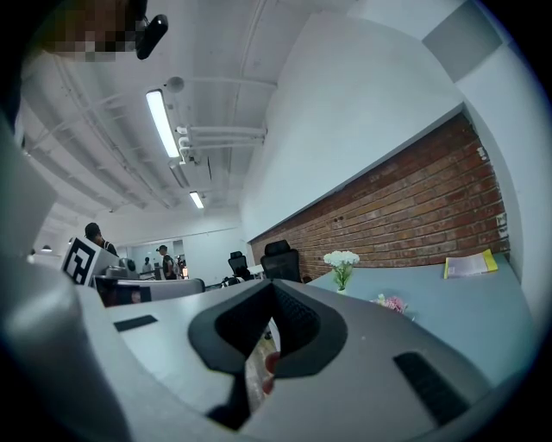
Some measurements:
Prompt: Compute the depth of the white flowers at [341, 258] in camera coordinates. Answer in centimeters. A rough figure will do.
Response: 46

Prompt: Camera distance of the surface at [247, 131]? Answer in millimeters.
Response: 1756

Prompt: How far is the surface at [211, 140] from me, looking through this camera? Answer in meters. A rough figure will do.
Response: 1.69

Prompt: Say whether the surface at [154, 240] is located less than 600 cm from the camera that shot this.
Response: yes

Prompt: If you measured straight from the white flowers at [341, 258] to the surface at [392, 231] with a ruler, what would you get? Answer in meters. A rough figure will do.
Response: 0.54

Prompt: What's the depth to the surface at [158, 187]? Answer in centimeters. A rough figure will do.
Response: 312

